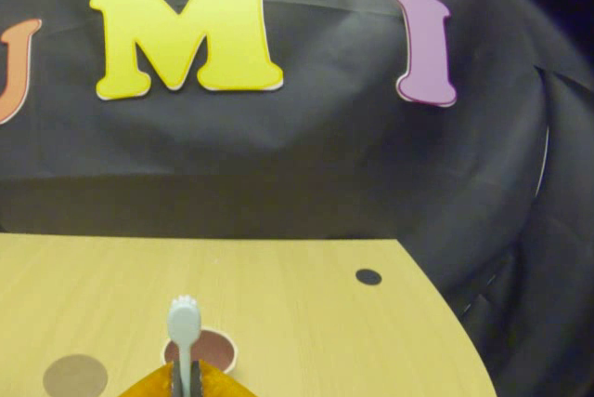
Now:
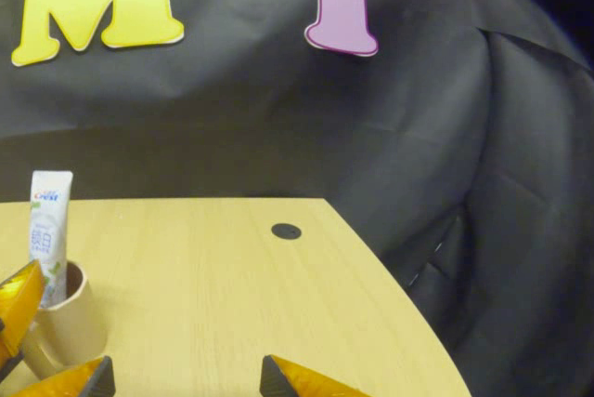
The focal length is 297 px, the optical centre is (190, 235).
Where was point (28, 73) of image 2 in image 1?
[116, 109]
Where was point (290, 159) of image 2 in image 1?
[373, 205]
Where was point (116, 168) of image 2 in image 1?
[211, 211]
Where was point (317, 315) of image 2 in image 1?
[398, 358]
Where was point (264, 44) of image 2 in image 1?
[361, 96]
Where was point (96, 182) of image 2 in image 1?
[185, 222]
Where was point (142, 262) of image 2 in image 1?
[248, 310]
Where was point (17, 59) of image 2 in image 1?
[103, 92]
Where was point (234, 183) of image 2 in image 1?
[321, 227]
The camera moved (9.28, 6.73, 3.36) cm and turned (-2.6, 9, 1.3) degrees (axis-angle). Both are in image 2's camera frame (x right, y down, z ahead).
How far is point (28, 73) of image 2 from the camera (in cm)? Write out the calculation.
Same point in image 1: (116, 109)
Lens distortion: too large to triangulate
Depth by eye ≈ 43.4 cm
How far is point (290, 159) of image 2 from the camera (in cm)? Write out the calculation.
Same point in image 1: (373, 205)
Lens distortion: too large to triangulate
Depth by eye ≈ 54.9 cm
